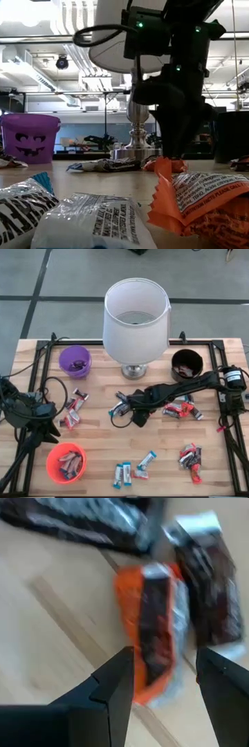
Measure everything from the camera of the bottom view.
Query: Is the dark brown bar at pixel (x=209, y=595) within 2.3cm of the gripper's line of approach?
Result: no
